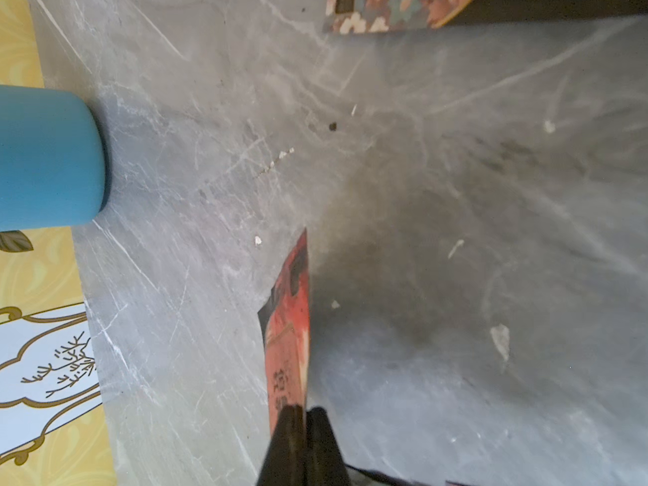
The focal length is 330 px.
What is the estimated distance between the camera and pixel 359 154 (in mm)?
123

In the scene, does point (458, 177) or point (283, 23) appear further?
point (283, 23)

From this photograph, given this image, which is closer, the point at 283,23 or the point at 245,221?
the point at 283,23

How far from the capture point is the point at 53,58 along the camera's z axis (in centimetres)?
27.6

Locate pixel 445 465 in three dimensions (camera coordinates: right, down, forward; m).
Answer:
(0.043, 0.075, 0.125)

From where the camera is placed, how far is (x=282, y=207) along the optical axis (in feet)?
0.488

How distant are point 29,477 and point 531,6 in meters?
0.540

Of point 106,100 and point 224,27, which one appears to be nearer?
point 224,27

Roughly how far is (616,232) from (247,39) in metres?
0.146

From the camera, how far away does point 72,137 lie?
21.8cm

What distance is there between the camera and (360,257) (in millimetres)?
130

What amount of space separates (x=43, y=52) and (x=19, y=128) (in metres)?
0.149

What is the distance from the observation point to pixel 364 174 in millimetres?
123

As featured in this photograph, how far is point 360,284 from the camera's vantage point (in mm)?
132

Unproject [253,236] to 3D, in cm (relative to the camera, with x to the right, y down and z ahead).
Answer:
(-3.5, -0.3, 16.3)

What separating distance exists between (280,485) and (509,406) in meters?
0.079

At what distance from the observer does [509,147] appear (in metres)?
0.097

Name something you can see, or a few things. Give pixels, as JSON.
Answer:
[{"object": "red tea bag", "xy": [288, 339]}]
